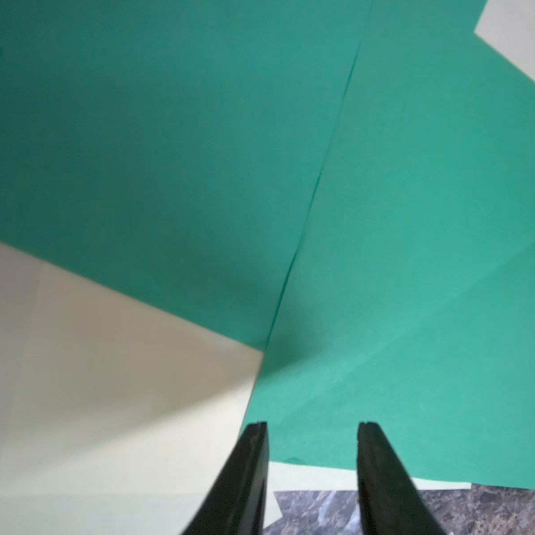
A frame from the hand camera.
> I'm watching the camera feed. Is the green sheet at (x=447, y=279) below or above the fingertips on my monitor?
above
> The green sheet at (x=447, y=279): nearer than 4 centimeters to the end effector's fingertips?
no
